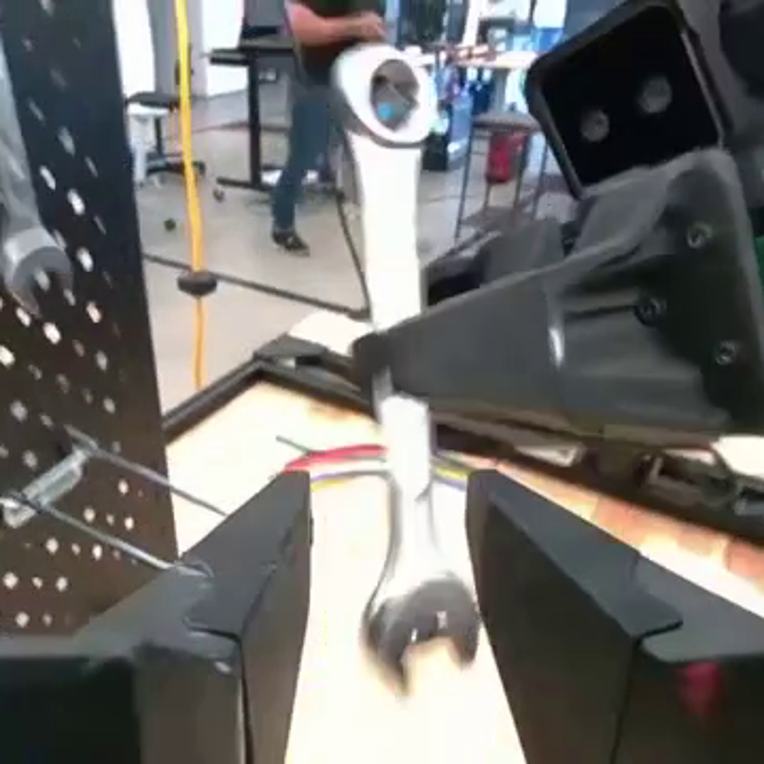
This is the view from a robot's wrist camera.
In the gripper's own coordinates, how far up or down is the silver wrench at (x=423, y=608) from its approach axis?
3.1 centimetres down
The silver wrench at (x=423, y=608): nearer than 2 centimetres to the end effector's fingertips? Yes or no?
No
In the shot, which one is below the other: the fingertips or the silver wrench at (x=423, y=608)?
The silver wrench at (x=423, y=608)
